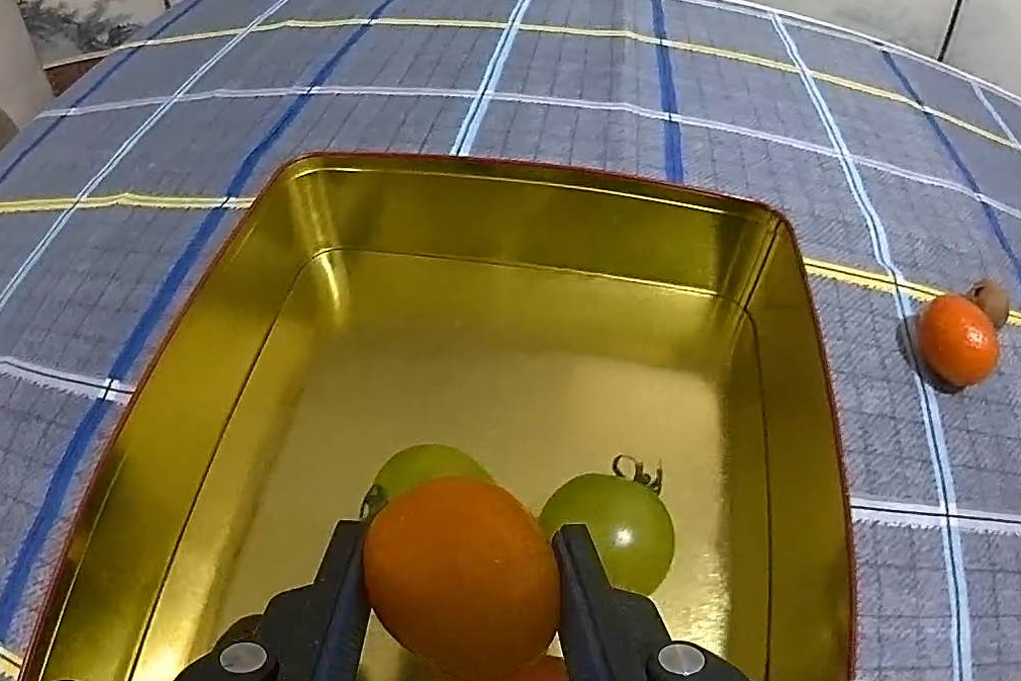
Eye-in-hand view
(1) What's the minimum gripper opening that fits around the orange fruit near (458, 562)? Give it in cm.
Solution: 3.2
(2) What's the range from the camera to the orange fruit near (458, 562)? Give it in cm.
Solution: 9.6
